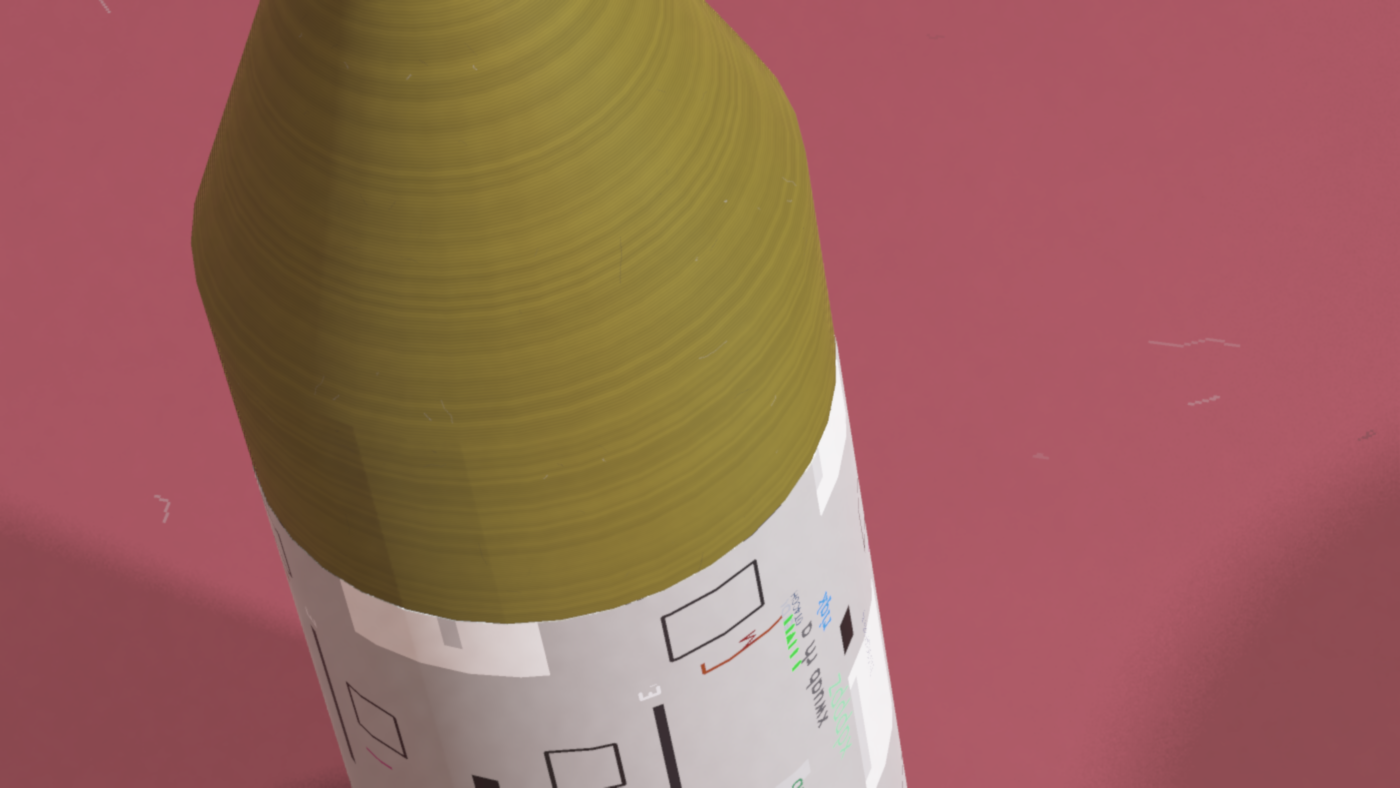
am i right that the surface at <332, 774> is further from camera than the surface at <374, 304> Yes.
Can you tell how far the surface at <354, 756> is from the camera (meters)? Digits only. 0.652
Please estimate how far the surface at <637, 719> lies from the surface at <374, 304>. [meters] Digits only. 0.078
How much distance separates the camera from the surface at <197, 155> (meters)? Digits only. 0.866
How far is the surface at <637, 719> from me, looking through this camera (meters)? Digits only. 0.618
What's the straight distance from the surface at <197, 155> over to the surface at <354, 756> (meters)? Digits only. 0.236
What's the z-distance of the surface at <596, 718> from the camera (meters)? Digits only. 0.616
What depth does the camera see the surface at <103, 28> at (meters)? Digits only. 0.889
